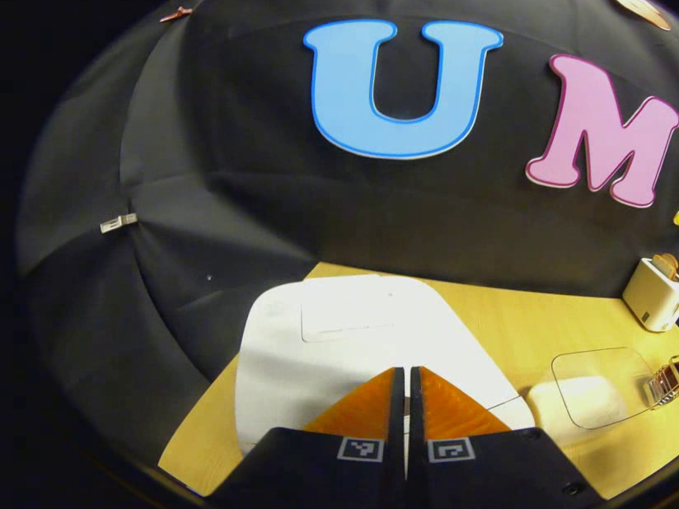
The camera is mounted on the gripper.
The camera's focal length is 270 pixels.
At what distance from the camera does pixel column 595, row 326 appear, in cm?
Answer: 39.3 centimetres, roughly.
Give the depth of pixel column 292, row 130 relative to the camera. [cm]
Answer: 45.8 centimetres, roughly.
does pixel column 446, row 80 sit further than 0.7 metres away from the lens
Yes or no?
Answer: No.
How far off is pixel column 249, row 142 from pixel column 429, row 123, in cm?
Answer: About 37.1 centimetres apart.
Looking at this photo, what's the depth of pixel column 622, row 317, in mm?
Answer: Looks like 387 millimetres.
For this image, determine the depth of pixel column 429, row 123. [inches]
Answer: 14.4 inches.
